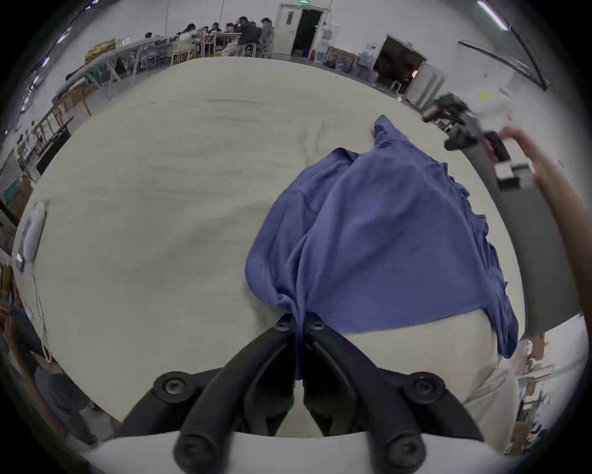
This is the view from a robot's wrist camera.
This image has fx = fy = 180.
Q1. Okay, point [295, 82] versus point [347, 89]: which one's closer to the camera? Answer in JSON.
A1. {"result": "point [295, 82]"}

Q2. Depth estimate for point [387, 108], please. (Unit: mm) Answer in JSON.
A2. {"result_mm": 545}

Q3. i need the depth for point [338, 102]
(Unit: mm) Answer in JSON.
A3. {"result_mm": 411}

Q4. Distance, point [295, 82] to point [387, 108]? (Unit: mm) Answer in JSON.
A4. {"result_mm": 402}

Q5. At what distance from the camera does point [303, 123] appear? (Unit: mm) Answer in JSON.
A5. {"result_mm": 315}

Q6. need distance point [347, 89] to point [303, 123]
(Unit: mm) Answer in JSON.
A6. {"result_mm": 477}

